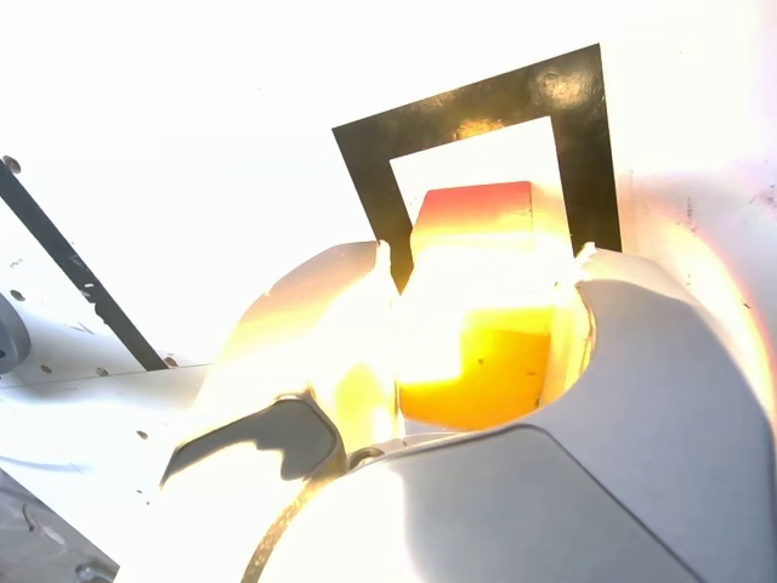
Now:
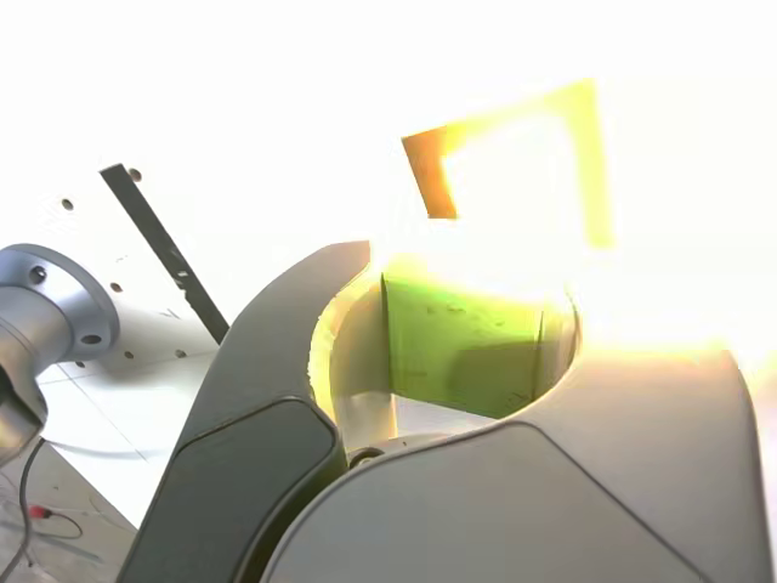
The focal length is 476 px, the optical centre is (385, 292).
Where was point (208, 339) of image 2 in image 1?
[128, 358]
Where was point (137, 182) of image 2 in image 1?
[17, 174]
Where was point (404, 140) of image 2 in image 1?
[336, 132]
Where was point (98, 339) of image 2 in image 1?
[3, 353]
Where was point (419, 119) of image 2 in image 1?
[355, 108]
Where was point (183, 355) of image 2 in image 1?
[105, 373]
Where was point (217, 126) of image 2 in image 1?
[102, 109]
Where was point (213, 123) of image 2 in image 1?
[95, 104]
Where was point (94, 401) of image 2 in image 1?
[17, 413]
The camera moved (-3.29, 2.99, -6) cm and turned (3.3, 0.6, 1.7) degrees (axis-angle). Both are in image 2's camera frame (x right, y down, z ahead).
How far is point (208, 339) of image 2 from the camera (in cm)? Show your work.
In image 1: (128, 358)
Lens distortion: small
Corrected for the turn = (128, 358) rotated by (-3.3, -0.6, -1.7) degrees = (121, 394)
Disparity in x = 121 - 208 = -87 px
Pixels from centre = 121 - 385 = -264 px
Depth = (focal length * move right - pixels from centre * move ahead) / disparity = (476 * (-3.29) - (-264) * (-6)) / (-87) = (-1566.04 - 1584) / (-87) = -3150.04 / (-87) = 36.2 cm
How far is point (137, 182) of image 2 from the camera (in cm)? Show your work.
In image 1: (17, 174)
Lens distortion: small
Corrected for the turn = (17, 174) rotated by (-3.3, -0.6, -1.7) degrees = (10, 213)
Disparity in x = 10 - 137 = -127 px
Pixels from centre = 10 - 385 = -375 px
Depth = (focal length * move right - pixels from centre * move ahead) / disparity = (476 * (-3.29) - (-375) * (-6)) / (-127) = (-1566.04 - 2250) / (-127) = -3816.04 / (-127) = 30.0 cm
